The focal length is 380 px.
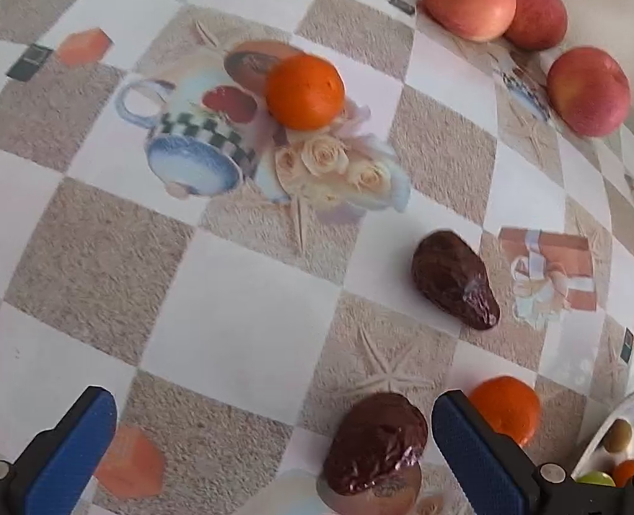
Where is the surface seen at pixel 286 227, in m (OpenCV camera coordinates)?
(-0.013, -0.013, 0.163)

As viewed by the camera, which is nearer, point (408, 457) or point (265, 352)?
point (408, 457)

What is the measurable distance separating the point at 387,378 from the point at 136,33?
215 millimetres

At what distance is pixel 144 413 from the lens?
0.413 ft

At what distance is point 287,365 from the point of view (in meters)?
0.148

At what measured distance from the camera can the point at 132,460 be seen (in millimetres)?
119

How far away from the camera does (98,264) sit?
134 millimetres

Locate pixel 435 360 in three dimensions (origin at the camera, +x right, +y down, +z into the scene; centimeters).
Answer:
(5.7, 4.8, 17.0)

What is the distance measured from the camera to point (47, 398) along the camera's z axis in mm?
114

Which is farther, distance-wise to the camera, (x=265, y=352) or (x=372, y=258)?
(x=372, y=258)

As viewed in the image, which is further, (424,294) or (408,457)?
(424,294)

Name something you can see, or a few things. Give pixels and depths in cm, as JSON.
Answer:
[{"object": "dark red date", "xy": [375, 445], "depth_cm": 12.4}, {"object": "tangerine", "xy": [506, 409], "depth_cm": 14.2}]

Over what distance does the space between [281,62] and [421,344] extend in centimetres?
14.1

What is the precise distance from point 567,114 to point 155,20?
30.5 centimetres

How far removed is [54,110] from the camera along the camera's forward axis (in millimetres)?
141

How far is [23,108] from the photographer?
0.445 ft

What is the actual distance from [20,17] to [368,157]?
0.742 ft

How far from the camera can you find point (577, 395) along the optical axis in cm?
19.8
